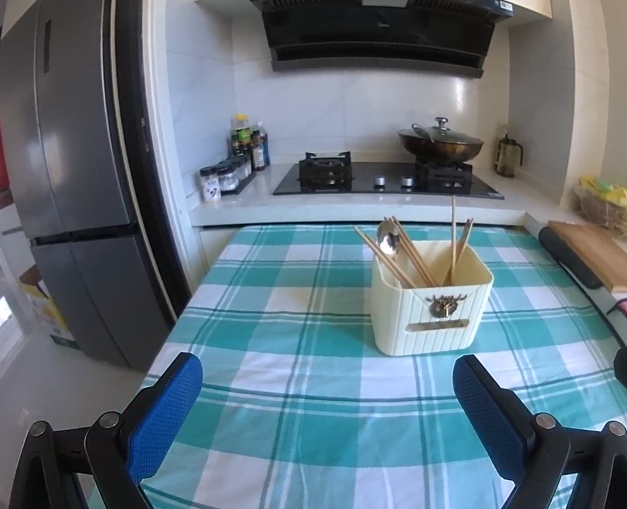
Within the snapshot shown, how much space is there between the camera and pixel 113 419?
6.3 cm

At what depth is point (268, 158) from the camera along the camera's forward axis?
50.60 inches

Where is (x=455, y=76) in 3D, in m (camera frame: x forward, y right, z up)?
(1.043, 0.613, 0.805)

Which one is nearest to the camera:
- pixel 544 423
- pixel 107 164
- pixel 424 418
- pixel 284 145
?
pixel 544 423

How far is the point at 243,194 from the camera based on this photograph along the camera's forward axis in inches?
37.31

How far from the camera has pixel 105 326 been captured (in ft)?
3.601

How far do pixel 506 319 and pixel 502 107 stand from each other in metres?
1.157

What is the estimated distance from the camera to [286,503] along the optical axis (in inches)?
9.15

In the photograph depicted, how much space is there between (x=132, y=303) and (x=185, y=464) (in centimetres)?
90.5

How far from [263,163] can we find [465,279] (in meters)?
1.022

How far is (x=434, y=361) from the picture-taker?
1.289 feet

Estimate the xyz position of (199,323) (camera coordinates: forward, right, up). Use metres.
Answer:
(0.498, -0.206, -0.122)

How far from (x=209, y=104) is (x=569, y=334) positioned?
48.16 inches

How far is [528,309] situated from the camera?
0.459m

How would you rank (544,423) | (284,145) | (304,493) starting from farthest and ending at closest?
(284,145)
(304,493)
(544,423)

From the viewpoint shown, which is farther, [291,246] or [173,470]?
[291,246]

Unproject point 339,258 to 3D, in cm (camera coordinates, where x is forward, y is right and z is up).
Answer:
(66.5, 5.9, -0.9)

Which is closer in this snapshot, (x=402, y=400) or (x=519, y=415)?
(x=519, y=415)

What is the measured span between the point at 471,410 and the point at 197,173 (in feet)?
3.200

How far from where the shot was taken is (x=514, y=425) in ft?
0.192

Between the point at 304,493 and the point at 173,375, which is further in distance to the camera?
the point at 304,493

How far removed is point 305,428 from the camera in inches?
12.53

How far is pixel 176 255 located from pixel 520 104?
4.876 ft
